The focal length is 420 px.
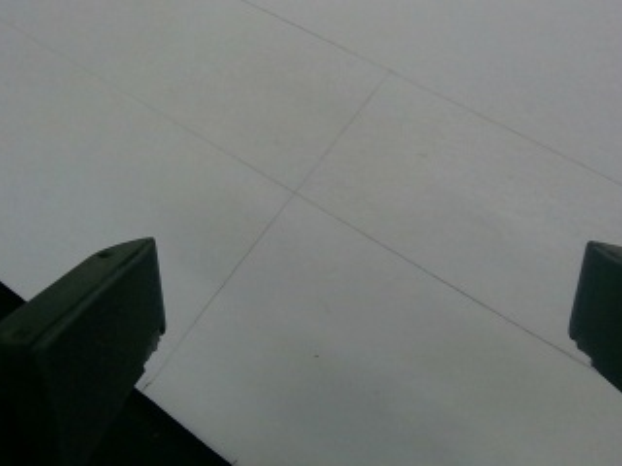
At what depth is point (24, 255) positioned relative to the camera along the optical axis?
197 mm

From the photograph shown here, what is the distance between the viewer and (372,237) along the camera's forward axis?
0.637 feet

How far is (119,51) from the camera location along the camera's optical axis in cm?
24.3

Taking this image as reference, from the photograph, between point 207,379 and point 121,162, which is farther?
point 121,162

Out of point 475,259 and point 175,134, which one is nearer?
point 475,259

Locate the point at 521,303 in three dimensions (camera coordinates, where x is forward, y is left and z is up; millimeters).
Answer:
(180, -92, -31)

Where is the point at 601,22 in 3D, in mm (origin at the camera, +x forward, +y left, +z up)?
(243, -173, 125)

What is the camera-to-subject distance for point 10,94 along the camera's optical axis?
0.23 meters

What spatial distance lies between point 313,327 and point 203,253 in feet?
0.20

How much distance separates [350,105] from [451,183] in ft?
0.22

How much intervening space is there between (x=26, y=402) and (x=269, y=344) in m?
0.12

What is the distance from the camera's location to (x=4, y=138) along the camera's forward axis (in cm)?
22.2

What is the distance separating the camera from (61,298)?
0.225 ft

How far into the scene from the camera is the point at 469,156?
0.21 m

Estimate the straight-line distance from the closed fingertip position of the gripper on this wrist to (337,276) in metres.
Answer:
0.08

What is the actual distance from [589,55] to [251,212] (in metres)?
0.21

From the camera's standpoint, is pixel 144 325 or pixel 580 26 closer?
pixel 144 325

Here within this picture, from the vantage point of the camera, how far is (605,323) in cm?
8.3

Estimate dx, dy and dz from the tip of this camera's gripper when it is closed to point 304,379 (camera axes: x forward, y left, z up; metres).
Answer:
(0.060, 0.015, -0.053)

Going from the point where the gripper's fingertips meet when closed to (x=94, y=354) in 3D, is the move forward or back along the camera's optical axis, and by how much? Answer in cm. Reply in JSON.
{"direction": "back", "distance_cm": 4.3}

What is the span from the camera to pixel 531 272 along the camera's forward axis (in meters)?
0.18

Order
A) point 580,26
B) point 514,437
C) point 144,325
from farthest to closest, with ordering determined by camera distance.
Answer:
point 580,26 > point 514,437 > point 144,325

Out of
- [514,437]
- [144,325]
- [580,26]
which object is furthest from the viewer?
[580,26]

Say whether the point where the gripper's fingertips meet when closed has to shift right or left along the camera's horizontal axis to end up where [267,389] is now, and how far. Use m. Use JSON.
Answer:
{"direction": "left", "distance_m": 0.030}

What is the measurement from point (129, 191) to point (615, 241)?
0.23m

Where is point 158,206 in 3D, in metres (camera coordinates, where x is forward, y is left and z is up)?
(0.204, 0.073, 0.013)

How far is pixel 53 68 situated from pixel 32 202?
0.08 meters
